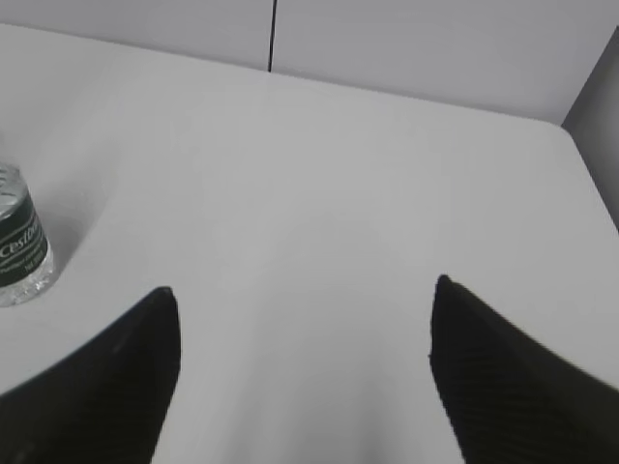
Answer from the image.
Is the gripper to the left of the bottle at x=22, y=243 in the image? True or false?
=> false
What advance is still needed to bring the fingertips level with the bottle at x=22, y=243?
=> Roughly 16.8 cm.
